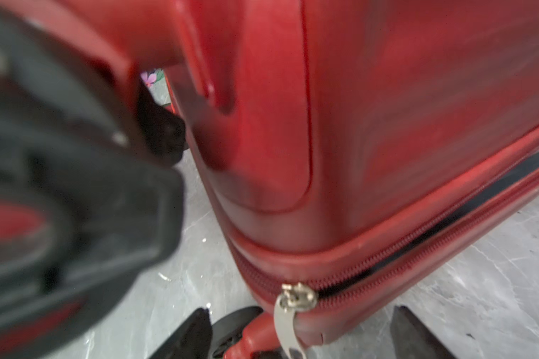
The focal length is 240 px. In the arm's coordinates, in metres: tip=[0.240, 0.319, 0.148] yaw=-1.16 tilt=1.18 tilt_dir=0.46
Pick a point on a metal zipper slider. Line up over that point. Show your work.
Metal zipper slider: at (296, 299)
Where the gripper would land: (296, 318)
Error right in the picture ≈ 0.000 m
Error up in the picture ≈ 0.005 m
Picture right, in the arm's axes = (cos(yaw), sin(yaw)) = (cos(-1.16), sin(-1.16)) = (0.399, -0.917)
Picture up, in the arm's axes = (-sin(yaw), cos(yaw)) = (0.917, 0.399)
Move = error right * picture right + error up * picture up = 0.000 * (0.399, -0.917) + 0.005 * (0.917, 0.399) = (0.005, 0.002) m
Goal = tip + move = (0.240, 0.319) + (0.005, 0.002) = (0.245, 0.321) m
Length of the move = sqrt(0.005^2 + 0.002^2) = 0.005 m
Lined up to begin with (within 0.02 m)? 0.005 < 0.02, so yes
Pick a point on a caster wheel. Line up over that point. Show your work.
Caster wheel: at (228, 328)
Where the gripper would land: (296, 318)
Error right in the picture ≈ -0.065 m
Error up in the picture ≈ 0.016 m (measured parallel to the ground, though from here the point appears below the landing spot)
Picture right, in the arm's axes = (cos(yaw), sin(yaw)) = (cos(-1.16), sin(-1.16)) = (0.399, -0.917)
Picture up, in the arm's axes = (-sin(yaw), cos(yaw)) = (0.917, 0.399)
Move = error right * picture right + error up * picture up = -0.065 * (0.399, -0.917) + 0.016 * (0.917, 0.399) = (-0.011, 0.066) m
Goal = tip + move = (0.240, 0.319) + (-0.011, 0.066) = (0.229, 0.385) m
Length of the move = sqrt((-0.011)^2 + 0.066^2) = 0.067 m
Lined up to begin with (within 0.02 m)? 0.067 >= 0.02, so no
